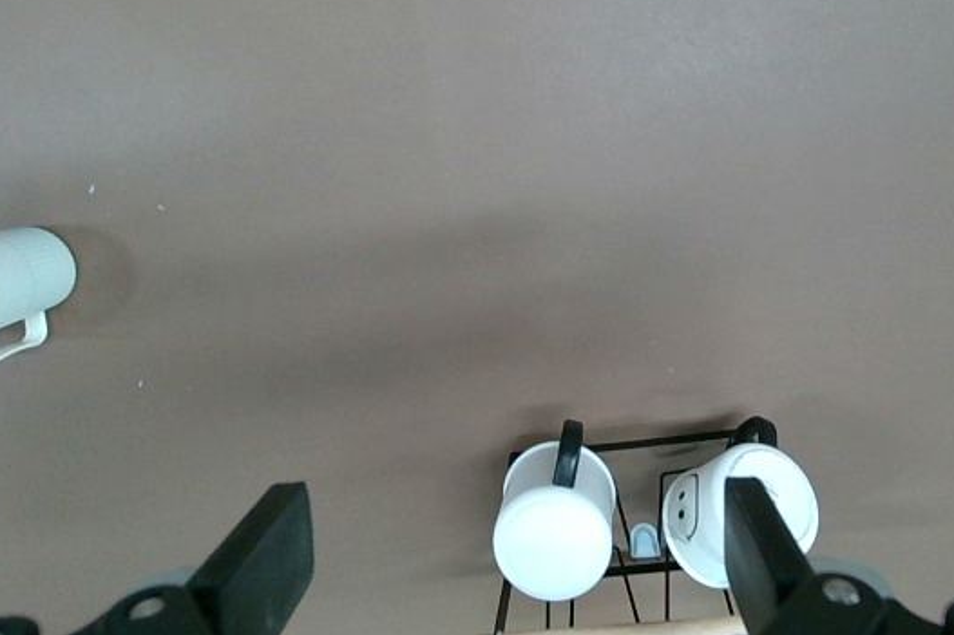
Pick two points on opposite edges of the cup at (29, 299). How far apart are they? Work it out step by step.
Actual size ≈ 11.1 cm
Edge pixels: (29, 227), (29, 348)
Size in the image = 348 - 227 = 121 px
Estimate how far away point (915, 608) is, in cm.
67.5
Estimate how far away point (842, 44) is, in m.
0.580
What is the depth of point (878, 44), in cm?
57.9
